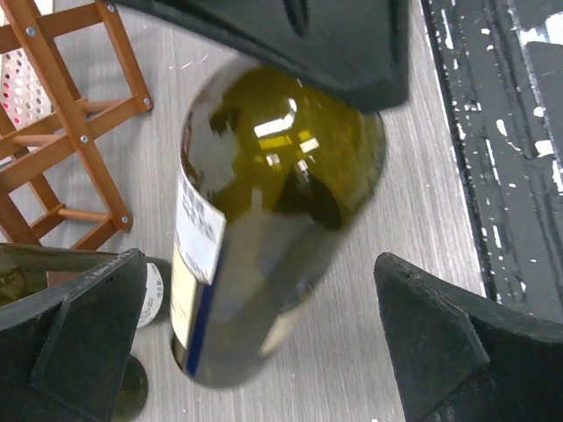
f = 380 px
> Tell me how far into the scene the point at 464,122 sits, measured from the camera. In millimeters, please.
about 328 mm
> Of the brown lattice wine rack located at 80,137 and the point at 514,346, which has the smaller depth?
the point at 514,346
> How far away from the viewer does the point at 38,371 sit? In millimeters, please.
about 77 mm
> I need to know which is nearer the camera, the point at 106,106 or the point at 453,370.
the point at 453,370
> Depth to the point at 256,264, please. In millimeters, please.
about 132 mm
